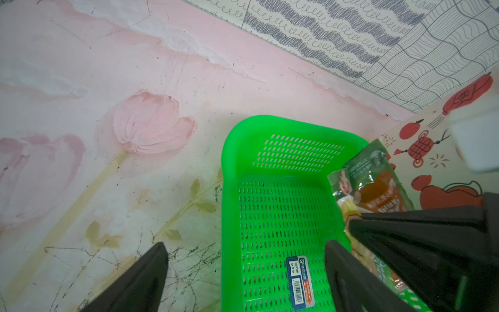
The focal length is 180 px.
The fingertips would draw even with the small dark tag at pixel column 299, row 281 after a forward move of 72mm.
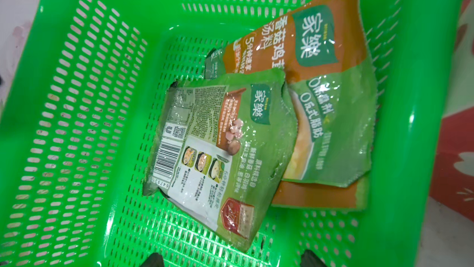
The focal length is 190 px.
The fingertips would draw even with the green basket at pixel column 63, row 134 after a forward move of 95mm.
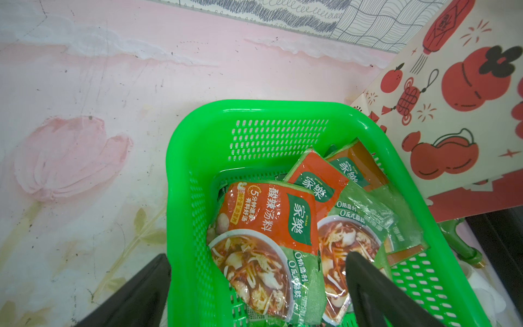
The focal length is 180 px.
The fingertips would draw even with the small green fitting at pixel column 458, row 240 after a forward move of 149mm.
